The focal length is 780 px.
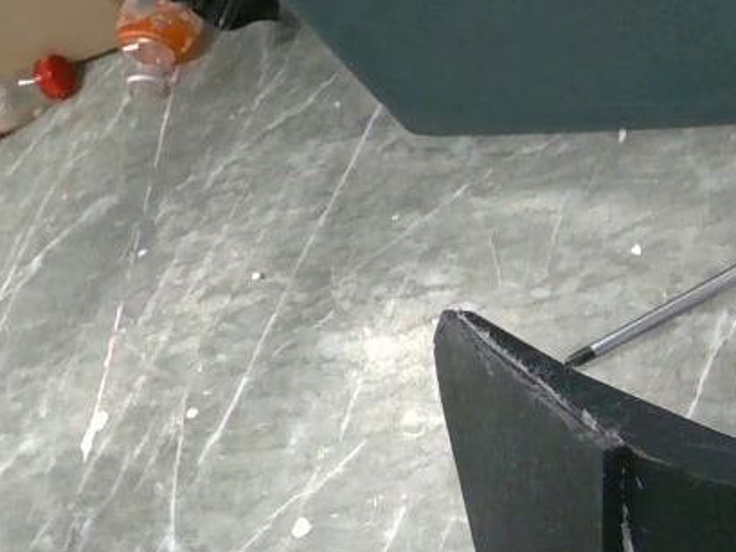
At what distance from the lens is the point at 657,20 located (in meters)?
0.33

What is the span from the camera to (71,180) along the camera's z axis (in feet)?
2.10

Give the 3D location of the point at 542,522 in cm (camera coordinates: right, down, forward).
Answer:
(2.1, 3.0, 10.3)

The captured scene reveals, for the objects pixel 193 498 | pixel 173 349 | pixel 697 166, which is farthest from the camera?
pixel 173 349

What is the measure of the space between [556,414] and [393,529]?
12.42 inches

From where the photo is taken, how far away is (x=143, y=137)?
2.021 ft

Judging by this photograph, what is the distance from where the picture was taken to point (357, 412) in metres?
0.43

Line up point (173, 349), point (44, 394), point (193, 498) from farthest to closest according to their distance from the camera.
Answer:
point (44, 394) → point (173, 349) → point (193, 498)

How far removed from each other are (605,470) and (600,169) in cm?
35.9

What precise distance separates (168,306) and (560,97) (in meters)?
0.28

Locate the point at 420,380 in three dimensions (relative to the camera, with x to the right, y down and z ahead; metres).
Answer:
(0.025, 0.054, 0.420)

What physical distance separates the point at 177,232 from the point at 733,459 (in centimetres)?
50.1

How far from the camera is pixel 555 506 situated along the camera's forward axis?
3.90 inches

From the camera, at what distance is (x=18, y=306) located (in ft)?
1.97

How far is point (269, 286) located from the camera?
491 mm

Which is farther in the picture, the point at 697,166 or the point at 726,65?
the point at 697,166

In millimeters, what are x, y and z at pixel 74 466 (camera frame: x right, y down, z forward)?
(-196, 128, 504)

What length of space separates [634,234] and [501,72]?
0.333ft

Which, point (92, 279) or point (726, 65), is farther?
point (92, 279)

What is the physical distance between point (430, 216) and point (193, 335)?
172 mm

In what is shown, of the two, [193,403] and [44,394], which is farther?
[44,394]

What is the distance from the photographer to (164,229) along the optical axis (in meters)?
0.56

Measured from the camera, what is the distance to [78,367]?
1.771 ft
